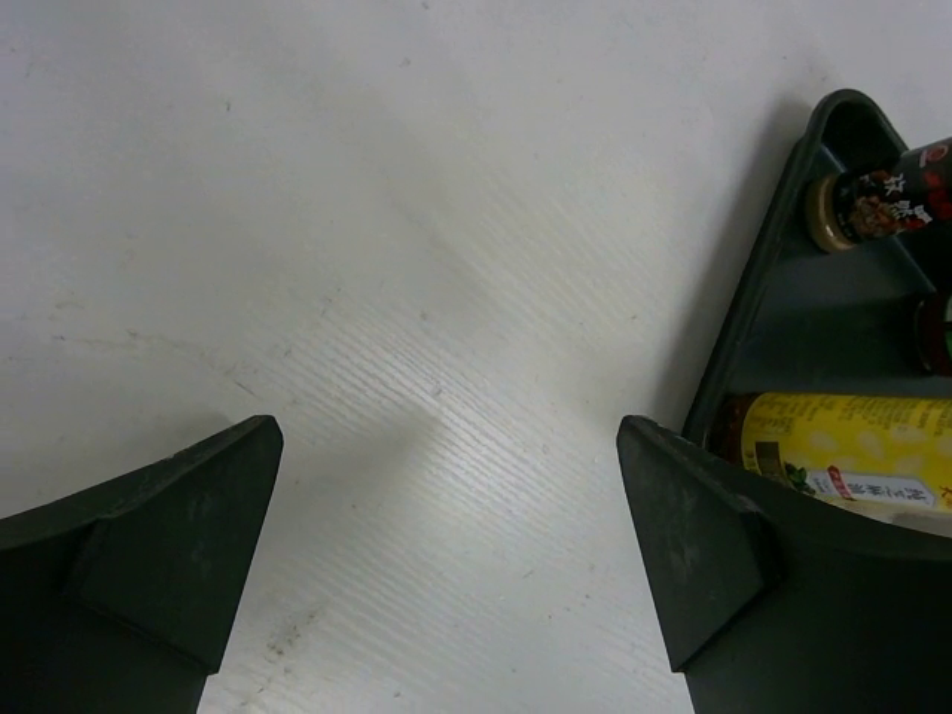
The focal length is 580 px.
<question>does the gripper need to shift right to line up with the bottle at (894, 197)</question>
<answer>yes</answer>
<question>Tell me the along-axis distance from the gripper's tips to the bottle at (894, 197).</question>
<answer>approximately 14 cm</answer>
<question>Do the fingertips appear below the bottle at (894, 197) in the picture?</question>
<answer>yes</answer>
